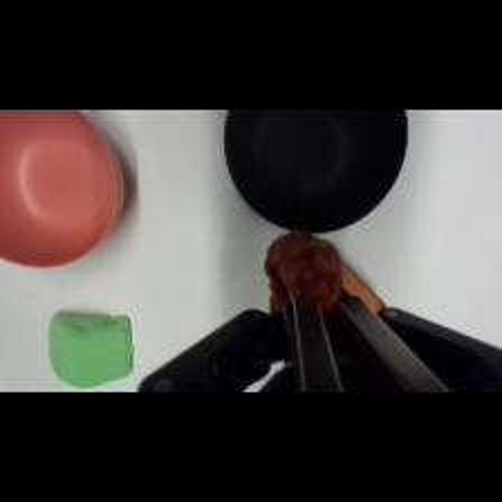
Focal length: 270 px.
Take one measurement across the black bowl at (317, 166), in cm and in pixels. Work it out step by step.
Actual span ≈ 17.2 cm
Opposite edges: (229, 171), (400, 171)
Span in the image = 400 - 229 = 171 px
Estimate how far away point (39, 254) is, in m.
0.299
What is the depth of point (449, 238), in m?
0.347
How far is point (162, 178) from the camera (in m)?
0.327
